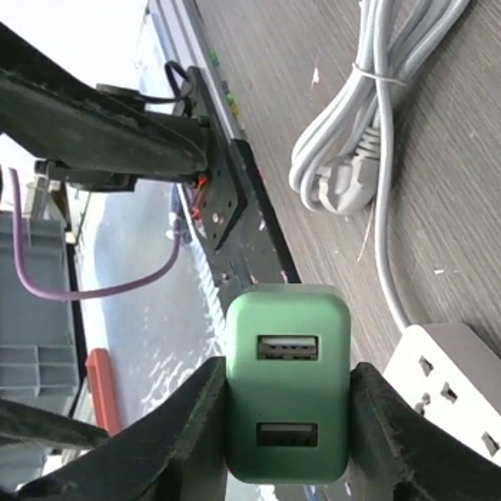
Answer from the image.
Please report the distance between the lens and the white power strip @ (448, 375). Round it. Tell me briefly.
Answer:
Roughly 28 centimetres.
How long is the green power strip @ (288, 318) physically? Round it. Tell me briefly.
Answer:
Maybe 4 centimetres.
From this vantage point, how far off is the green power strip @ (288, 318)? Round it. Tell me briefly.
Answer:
Somewhere near 12 centimetres.
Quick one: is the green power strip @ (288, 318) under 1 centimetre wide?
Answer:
no
